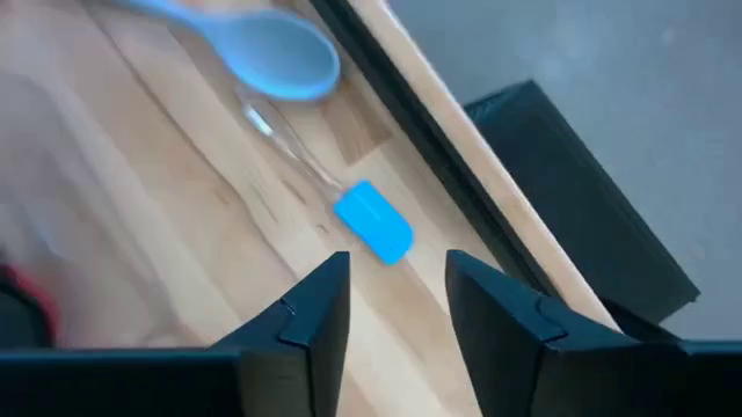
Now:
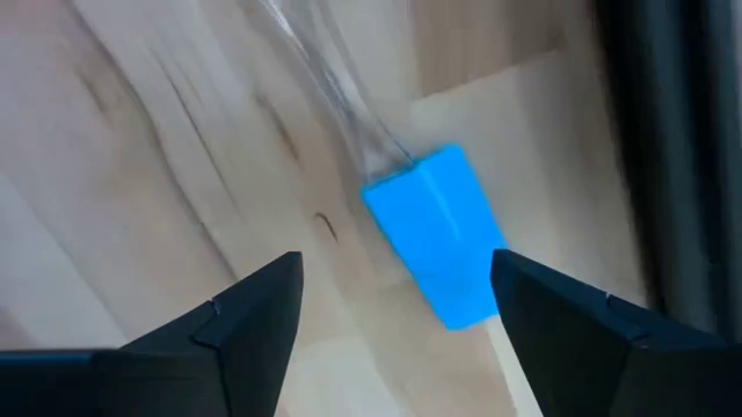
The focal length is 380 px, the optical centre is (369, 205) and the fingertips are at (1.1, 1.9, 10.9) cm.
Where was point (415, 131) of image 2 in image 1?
[349, 180]
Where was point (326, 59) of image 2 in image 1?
[307, 162]
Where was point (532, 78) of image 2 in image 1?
[386, 151]
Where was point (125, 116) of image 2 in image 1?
[234, 203]
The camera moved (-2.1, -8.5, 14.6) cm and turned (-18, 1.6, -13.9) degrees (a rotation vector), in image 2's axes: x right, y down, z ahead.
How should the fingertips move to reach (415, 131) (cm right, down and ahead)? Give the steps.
Same point in image 1: (349, 180)
Lens distortion: small
Corrected for the turn = (349, 180) rotated by (18, -1.6, 13.9) degrees = (359, 48)
Disparity in y = 48 - 131 = -83 px
Pixels from centre = 48 - 205 = -157 px
Depth = (focal length * move down - pixels from centre * move ahead) / disparity = (380 * (-8.5) - (-157) * 14.6) / (-83) = (-3230 - (-2292.2)) / (-83) = -937.8 / (-83) = 11.3 cm
Right of the camera = (x - centre x) * depth / focal length = (415 - 369) * 11.3 / 380 = 1.4 cm
Down from the camera = (y - centre y) * depth / focal length = (131 - 205) * 11.3 / 380 = -2.2 cm
From the fingertips = (right, down, depth) - fingertips = (1.4, -2.2, 11.3) - (1.1, 1.9, 10.9) = (0.3, -4.1, 0.4) cm
Between the fingers? no
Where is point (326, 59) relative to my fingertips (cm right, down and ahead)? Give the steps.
Same point in image 1: (307, 162)
Lens distortion: small
Corrected for the turn = (307, 162) rotated by (18, -1.6, 13.9) degrees = (318, 16)
Disparity in y = 16 - 59 = -43 px
Pixels from centre = 16 - 205 = -189 px
Depth = (focal length * move down - pixels from centre * move ahead) / disparity = (380 * (-8.5) - (-189) * 14.6) / (-43) = (-3230 - (-2759.4)) / (-43) = -470.6 / (-43) = 10.9 cm
Right of the camera = (x - centre x) * depth / focal length = (326 - 369) * 10.9 / 380 = -1.2 cm
Down from the camera = (y - centre y) * depth / focal length = (59 - 205) * 10.9 / 380 = -4.2 cm
From the fingertips = (right, down, depth) - fingertips = (-1.2, -4.2, 10.9) - (1.1, 1.9, 10.9) = (-2.3, -6.1, 0.0) cm
Between the fingers? no
